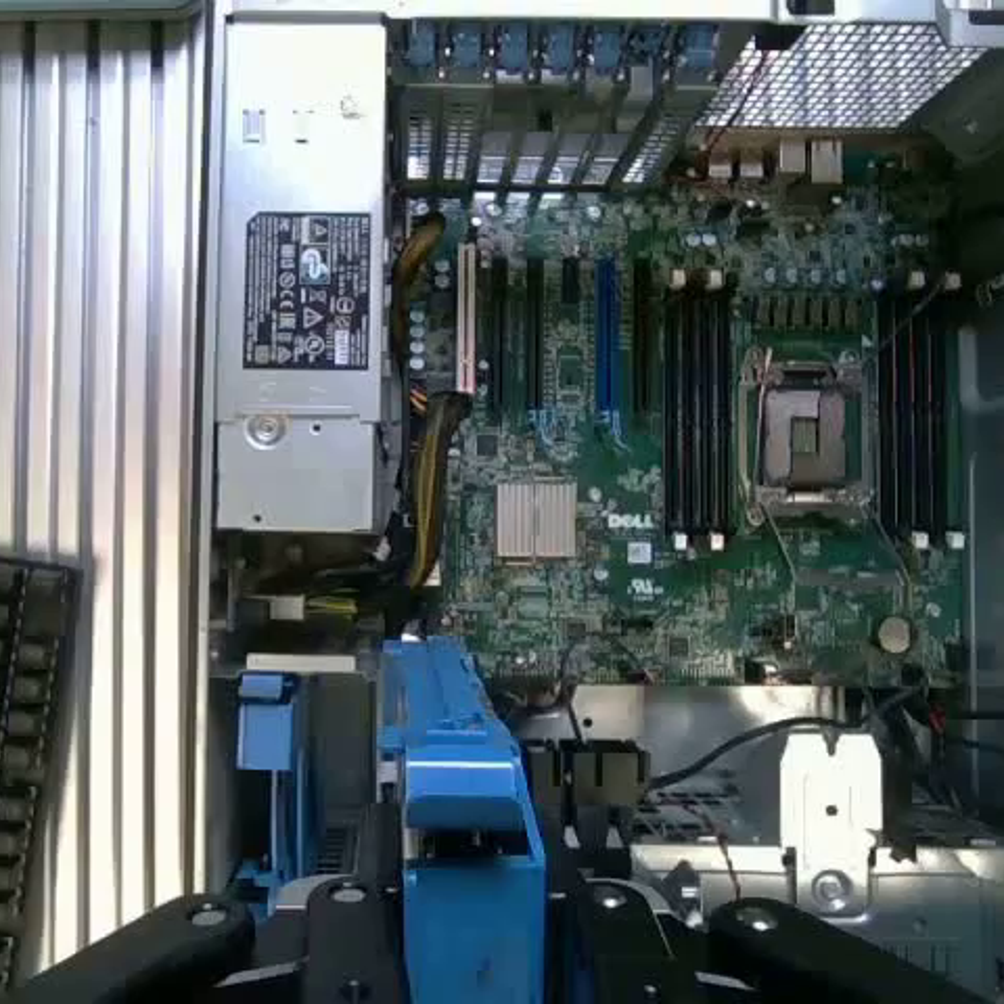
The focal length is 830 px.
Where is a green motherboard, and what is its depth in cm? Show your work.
Position in the image: (708, 450)
Edge pixels: (682, 184), (694, 682)
Size in pixels = √((694 - 682)² + (682 - 184)²) = 498 px
True size ≈ 28.5 cm
Distance = focal length × true size / size in pixels = 830 × 28.5 / 498 = 47.5 cm
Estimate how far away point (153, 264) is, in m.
0.50
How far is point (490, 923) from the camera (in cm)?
10.2
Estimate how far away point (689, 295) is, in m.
0.47
